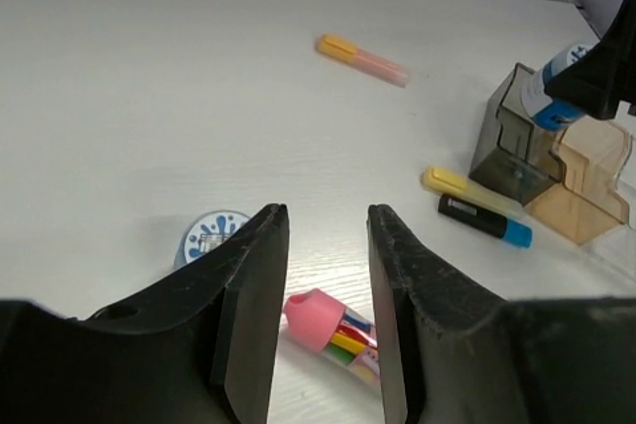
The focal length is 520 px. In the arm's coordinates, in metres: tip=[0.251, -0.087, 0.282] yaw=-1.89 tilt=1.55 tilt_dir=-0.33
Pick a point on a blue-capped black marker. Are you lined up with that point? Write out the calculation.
Blue-capped black marker: pixel (473, 215)
Spot straight below the gripper: (196, 410)
Offset right in the image ~ 0.246 m
Offset up in the image ~ 0.198 m
Image right, in the arm's axes = (cos(yaw), sin(yaw)) = (cos(-1.89), sin(-1.89)) = (-0.314, -0.949)
Image up, in the arm's axes = (-sin(yaw), cos(yaw)) = (0.949, -0.314)
Move = offset right * image right + offset up * image up = 0.246 * (-0.314, -0.949) + 0.198 * (0.949, -0.314) = (0.111, -0.296) m
New position = tip + move = (0.251, -0.087) + (0.111, -0.296) = (0.362, -0.383) m
Length of the move = sqrt(0.111**2 + (-0.296)**2) = 0.316 m
Lined up (within 0.02 m)? 0.316 >= 0.02, so no
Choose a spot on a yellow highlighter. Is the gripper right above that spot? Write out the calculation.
Yellow highlighter: pixel (441, 181)
Spot straight below the gripper: (196, 410)
Offset right in the image ~ 0.212 m
Offset up in the image ~ 0.231 m
Image right, in the arm's axes = (cos(yaw), sin(yaw)) = (cos(-1.89), sin(-1.89)) = (-0.314, -0.949)
Image up, in the arm's axes = (-sin(yaw), cos(yaw)) = (0.949, -0.314)
Move = offset right * image right + offset up * image up = 0.212 * (-0.314, -0.949) + 0.231 * (0.949, -0.314) = (0.153, -0.274) m
New position = tip + move = (0.251, -0.087) + (0.153, -0.274) = (0.404, -0.361) m
Length of the move = sqrt(0.153**2 + (-0.274)**2) = 0.314 m
Lined up (within 0.02 m)? 0.314 >= 0.02, so no
